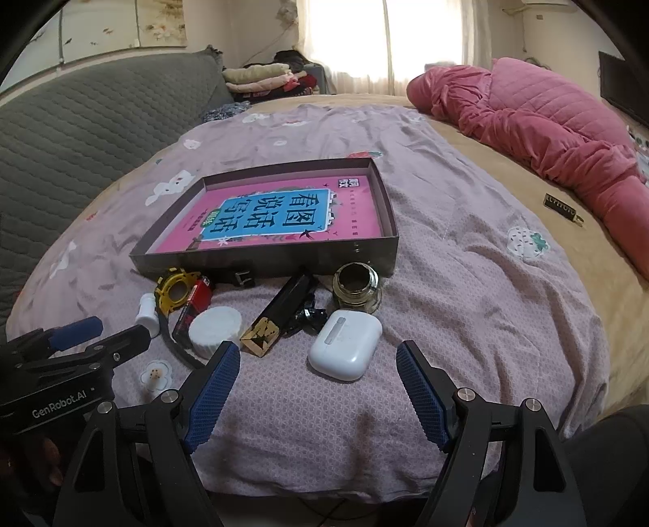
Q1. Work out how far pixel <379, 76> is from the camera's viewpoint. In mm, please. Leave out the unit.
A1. 2005

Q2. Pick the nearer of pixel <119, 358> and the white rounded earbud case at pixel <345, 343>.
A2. pixel <119, 358>

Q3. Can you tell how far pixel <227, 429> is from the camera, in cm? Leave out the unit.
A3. 14

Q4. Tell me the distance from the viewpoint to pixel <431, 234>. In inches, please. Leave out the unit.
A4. 10

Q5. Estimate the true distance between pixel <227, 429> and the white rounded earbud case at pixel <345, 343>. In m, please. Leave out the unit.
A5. 0.11

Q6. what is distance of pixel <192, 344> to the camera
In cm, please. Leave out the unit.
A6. 19

